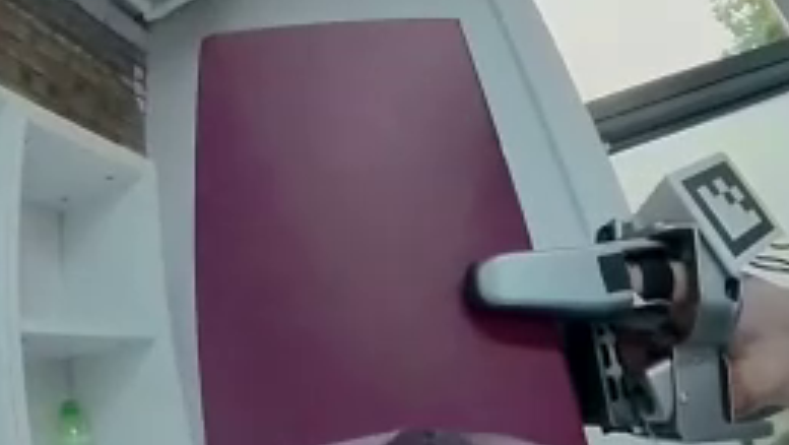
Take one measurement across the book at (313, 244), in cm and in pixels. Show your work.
Physical size ≈ 15.8 cm
Opposite edges: (195, 251), (527, 234)
Size in pixels = √((527 - 195)² + (251 - 234)²) = 332 px
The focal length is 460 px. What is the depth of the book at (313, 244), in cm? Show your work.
Depth = focal length × physical size / size in pixels = 460 × 15.8 / 332 = 21.9 cm
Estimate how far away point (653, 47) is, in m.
1.38
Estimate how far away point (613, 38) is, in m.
1.41
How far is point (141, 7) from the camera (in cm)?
115.4
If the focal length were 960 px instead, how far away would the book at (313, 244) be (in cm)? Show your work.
Depth = focal length × physical size / size in pixels = 960 × 15.8 / 332 = 45.7 cm
